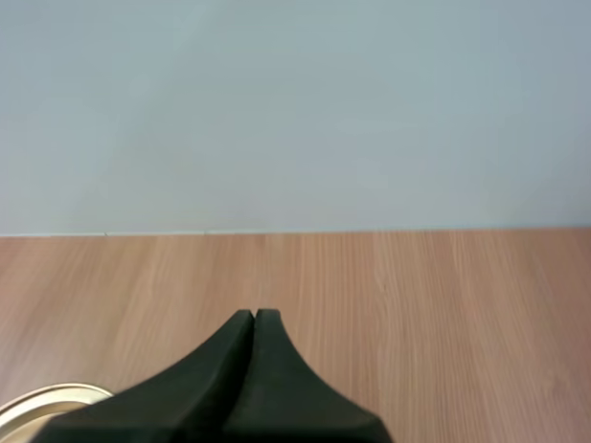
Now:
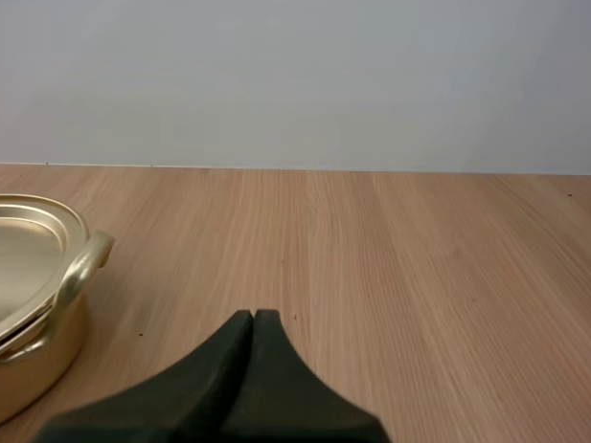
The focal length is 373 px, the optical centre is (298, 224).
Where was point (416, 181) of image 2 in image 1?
[506, 243]
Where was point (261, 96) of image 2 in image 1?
[315, 169]
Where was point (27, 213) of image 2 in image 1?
hidden
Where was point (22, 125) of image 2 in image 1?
[74, 209]
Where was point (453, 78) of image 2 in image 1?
[571, 132]
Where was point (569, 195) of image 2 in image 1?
out of view
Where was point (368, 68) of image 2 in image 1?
[449, 132]
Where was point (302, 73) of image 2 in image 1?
[362, 144]
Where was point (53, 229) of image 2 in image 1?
hidden
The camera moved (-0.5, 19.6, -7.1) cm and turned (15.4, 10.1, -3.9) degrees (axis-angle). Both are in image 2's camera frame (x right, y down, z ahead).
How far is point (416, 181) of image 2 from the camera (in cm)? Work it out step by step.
Match in image 1: (506, 243)
Lens distortion: small
Corrected for the turn = (506, 243) rotated by (-15.4, -10.1, 3.9) degrees = (430, 354)
Shift in y = 354 - 181 = 173 px
Pixels from centre = 354 - 224 = 130 px
Depth = (focal length * move down - pixels from centre * move ahead) / shift = (373 * 19.6 - 130 * (-7.1)) / 173 = (7310.8 - (-923)) / 173 = 8233.8 / 173 = 47.6 cm
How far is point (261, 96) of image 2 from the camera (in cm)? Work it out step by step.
Match in image 1: (315, 169)
Lens distortion: small
Corrected for the turn = (315, 169) rotated by (-15.4, -10.1, 3.9) degrees = (249, 269)
Shift in y = 269 - 96 = 173 px
Pixels from centre = 269 - 224 = 45 px
Depth = (focal length * move down - pixels from centre * move ahead) / shift = (373 * 19.6 - 45 * (-7.1)) / 173 = (7310.8 - (-319.5)) / 173 = 7630.3 / 173 = 44.1 cm
